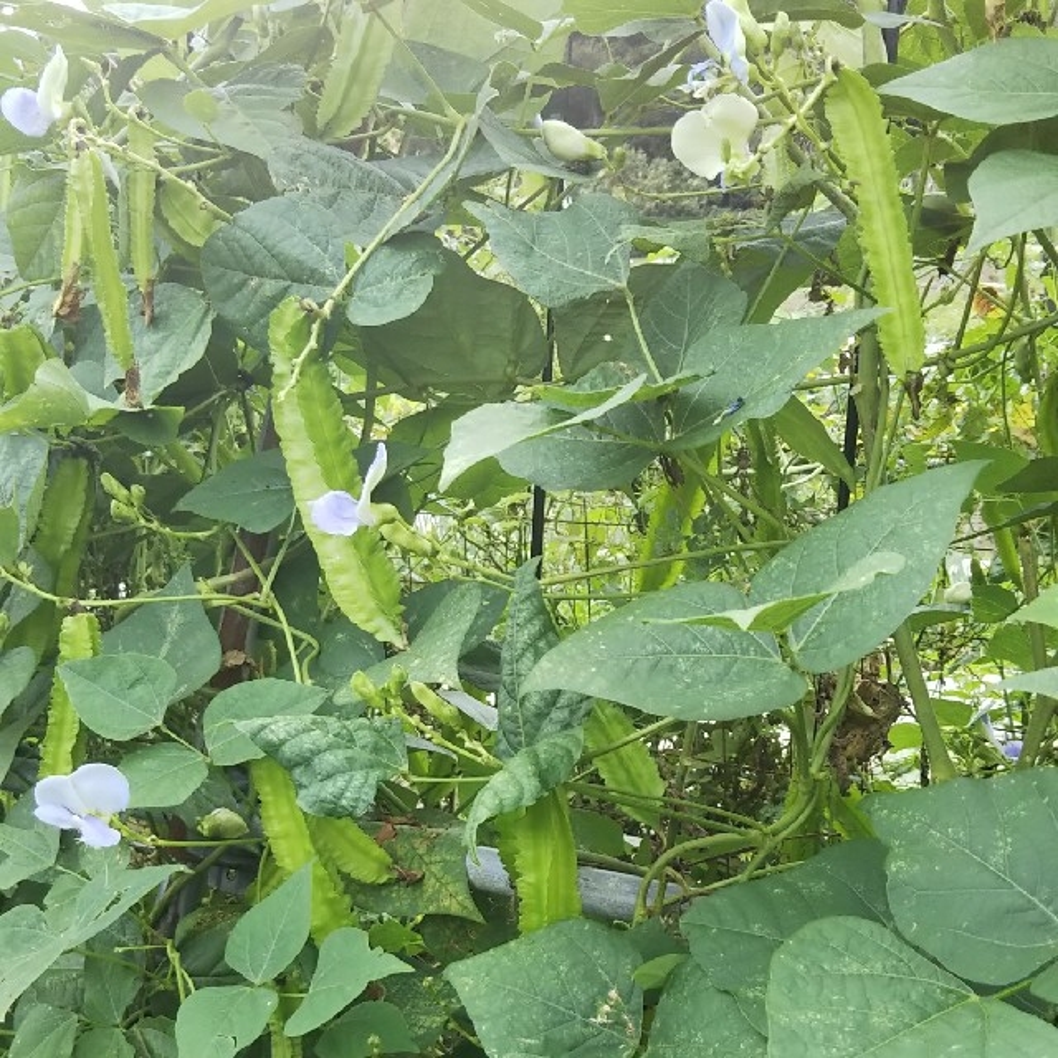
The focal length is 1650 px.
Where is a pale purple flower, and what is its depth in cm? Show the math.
Location: (83, 802)
Edge pixels: (33, 795), (128, 805)
Apparent span = sqrt((128 - 33)^2 + (805 - 795)^2) = 96 px
True span ≈ 4.0 cm
Distance from the camera = focal length * true span / apparent span = 1650 * 4.0 / 96 = 68.8 cm
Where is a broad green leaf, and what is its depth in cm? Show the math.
Location: (671, 662)
Edge pixels: (546, 655), (804, 681)
Apparent span = sqrt((804 - 546)^2 + (681 - 655)^2) = 259 px
True span ≈ 9.8 cm
Distance from the camera = focal length * true span / apparent span = 1650 * 9.8 / 259 = 62.4 cm
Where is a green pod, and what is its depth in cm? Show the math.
Location: (328, 473)
Edge pixels: (278, 308), (381, 638)
Apparent span = sqrt((381 - 278)^2 + (638 - 308)^2) = 346 px
True span ≈ 15.7 cm
Distance from the camera = focal length * true span / apparent span = 1650 * 15.7 / 346 = 74.9 cm
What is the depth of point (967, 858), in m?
0.61
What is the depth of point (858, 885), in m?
0.66
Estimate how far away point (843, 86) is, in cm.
68.9
